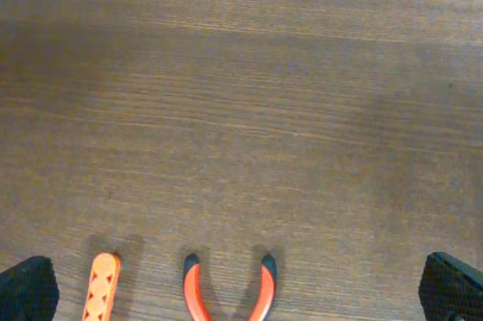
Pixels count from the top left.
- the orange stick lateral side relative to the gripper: left
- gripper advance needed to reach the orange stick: 15.8 centimetres
